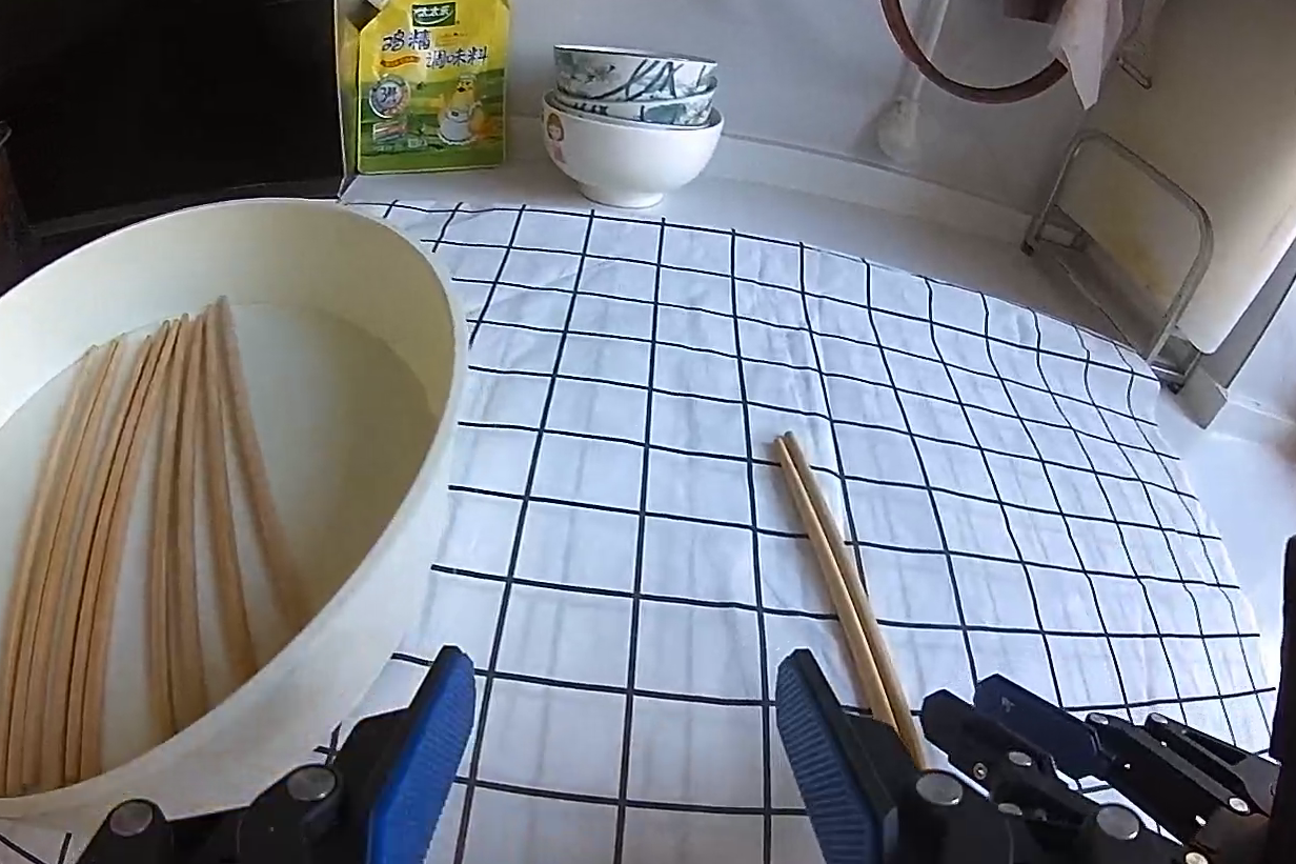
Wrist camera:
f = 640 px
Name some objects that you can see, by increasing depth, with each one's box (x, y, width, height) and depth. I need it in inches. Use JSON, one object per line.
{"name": "wooden chopstick", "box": [167, 315, 43, 416], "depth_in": 6.6}
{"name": "wooden chopstick", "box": [202, 304, 56, 386], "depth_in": 7.2}
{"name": "wooden chopstick", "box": [774, 431, 155, 338], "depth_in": 8.4}
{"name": "white ceramic bowl", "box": [554, 45, 162, 56], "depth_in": 14.1}
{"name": "white ceramic bowl", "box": [552, 80, 163, 47], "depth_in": 15.1}
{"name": "white ceramic bowl", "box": [543, 93, 180, 115], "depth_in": 15.9}
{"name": "metal rack", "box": [1022, 129, 193, 257], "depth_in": 21.5}

